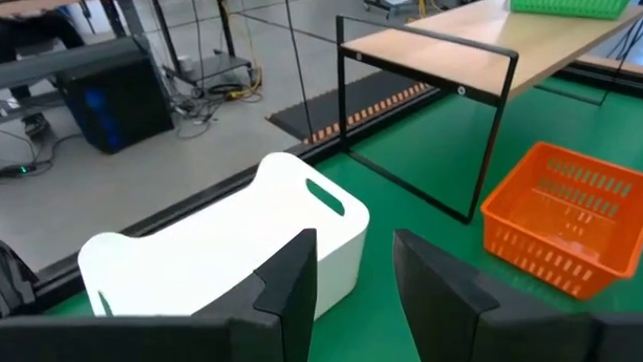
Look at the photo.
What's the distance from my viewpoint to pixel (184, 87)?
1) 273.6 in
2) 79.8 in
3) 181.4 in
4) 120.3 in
4)
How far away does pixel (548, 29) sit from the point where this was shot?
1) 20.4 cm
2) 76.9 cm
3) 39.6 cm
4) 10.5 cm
3)
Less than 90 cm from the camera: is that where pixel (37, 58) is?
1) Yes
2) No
2)
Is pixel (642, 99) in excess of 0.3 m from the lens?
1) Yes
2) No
1)
